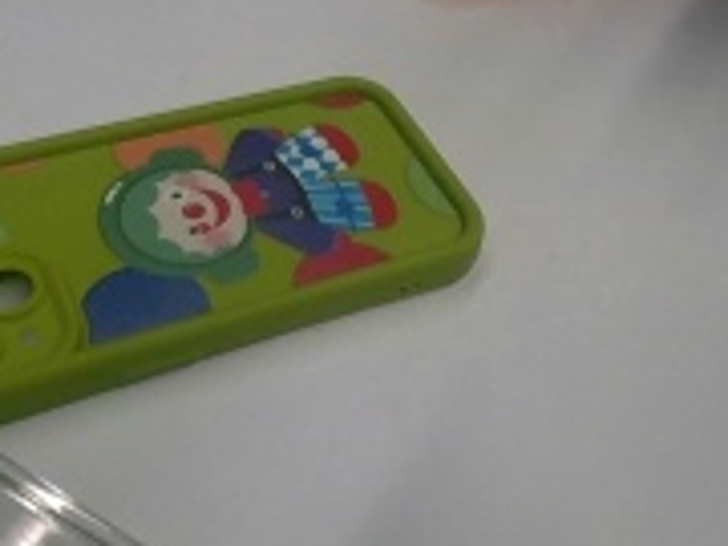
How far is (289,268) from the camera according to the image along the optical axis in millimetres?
220

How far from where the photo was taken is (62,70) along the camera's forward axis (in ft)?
0.890

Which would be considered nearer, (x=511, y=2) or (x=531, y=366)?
(x=531, y=366)

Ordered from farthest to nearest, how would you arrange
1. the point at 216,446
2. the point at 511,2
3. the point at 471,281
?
the point at 511,2 > the point at 471,281 > the point at 216,446

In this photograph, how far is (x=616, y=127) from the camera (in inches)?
11.82

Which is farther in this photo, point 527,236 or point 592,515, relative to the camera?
point 527,236

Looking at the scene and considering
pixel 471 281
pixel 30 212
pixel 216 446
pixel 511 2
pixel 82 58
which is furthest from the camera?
pixel 511 2

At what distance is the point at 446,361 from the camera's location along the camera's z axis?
22.4 centimetres

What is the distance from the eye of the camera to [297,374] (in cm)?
21.3

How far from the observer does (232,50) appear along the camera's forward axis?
29.2 centimetres

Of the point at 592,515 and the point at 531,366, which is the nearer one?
the point at 592,515

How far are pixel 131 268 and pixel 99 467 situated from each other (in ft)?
0.164

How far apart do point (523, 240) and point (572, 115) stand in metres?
0.064

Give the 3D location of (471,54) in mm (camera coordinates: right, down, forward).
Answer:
(36, -75, 313)

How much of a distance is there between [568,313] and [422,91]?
95mm

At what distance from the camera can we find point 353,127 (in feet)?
0.851

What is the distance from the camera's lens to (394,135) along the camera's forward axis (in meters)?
0.260

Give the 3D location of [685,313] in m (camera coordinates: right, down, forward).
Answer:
(0.089, 0.012, 0.251)

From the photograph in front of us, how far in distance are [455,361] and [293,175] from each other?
0.067m

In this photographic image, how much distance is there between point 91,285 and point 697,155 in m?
0.200

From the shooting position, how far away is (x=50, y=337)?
194 mm

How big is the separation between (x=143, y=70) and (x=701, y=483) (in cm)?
20.0

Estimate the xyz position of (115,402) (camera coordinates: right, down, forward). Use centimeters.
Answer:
(-5.8, 3.0, 19.9)
